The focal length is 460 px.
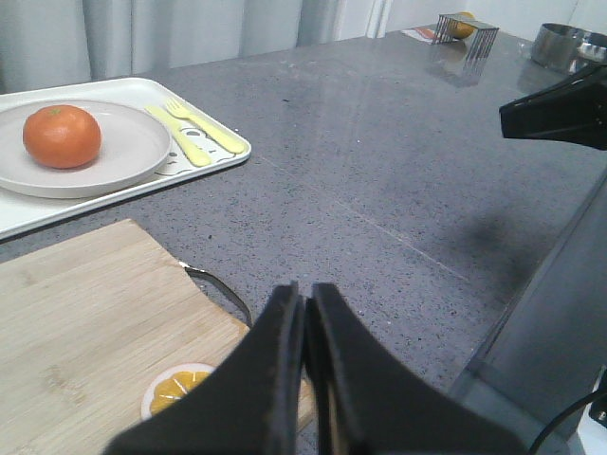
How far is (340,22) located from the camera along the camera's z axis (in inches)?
43.83

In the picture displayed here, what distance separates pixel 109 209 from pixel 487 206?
437mm

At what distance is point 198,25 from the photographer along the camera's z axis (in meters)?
0.830

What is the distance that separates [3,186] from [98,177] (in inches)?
3.33

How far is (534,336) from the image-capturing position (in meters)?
1.131

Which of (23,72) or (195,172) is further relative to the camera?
(23,72)

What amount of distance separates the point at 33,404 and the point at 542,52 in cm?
132.8

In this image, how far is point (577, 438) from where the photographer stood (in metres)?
0.450

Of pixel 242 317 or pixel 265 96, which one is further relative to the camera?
pixel 265 96

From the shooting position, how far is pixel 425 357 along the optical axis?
0.370 meters

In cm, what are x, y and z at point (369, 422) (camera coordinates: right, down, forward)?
(0.9, 2.9, 6.3)

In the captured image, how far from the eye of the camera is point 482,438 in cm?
5.9

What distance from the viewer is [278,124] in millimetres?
684

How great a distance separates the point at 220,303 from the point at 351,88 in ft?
1.930

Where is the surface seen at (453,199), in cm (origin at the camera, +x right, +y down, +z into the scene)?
(18.7, -0.9, 58.3)

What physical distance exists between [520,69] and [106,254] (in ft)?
3.666

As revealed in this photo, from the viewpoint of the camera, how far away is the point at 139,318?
0.337 meters

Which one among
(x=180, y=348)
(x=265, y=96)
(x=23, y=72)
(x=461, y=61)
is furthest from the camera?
(x=461, y=61)

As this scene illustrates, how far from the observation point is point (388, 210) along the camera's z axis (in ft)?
1.756

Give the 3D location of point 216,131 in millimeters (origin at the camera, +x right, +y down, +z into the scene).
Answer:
(-114, -98, 608)

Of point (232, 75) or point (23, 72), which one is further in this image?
point (232, 75)

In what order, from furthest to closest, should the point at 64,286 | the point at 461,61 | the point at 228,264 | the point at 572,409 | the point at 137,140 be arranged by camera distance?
1. the point at 461,61
2. the point at 137,140
3. the point at 572,409
4. the point at 228,264
5. the point at 64,286

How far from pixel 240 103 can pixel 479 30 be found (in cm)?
80.5
